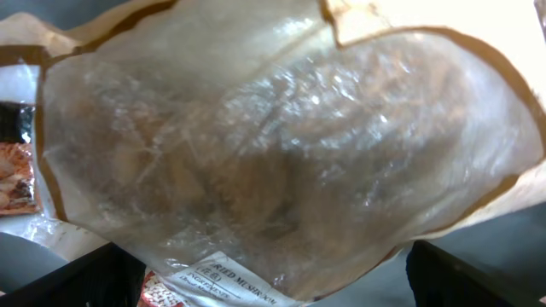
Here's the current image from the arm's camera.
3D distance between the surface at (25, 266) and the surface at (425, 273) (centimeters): 17.5
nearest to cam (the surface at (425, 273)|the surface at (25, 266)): surface at (425, 273)
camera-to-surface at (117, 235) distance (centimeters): 8.9
